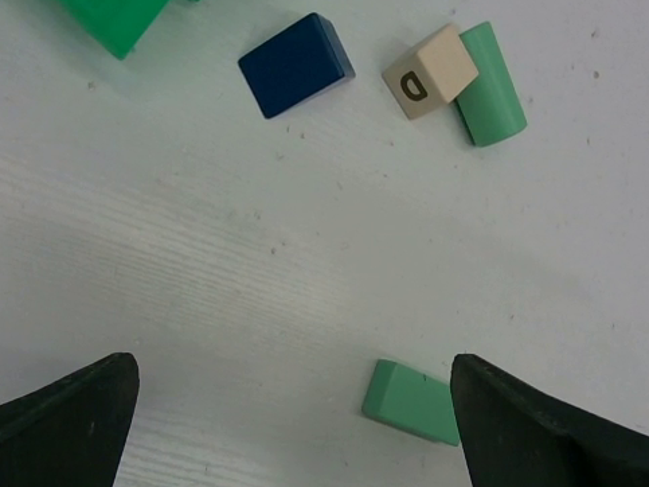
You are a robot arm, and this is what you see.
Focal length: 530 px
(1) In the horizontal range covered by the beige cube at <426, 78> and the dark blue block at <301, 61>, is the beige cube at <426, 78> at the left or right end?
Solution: right
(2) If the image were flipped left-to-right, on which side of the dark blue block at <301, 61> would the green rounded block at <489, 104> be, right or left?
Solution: left
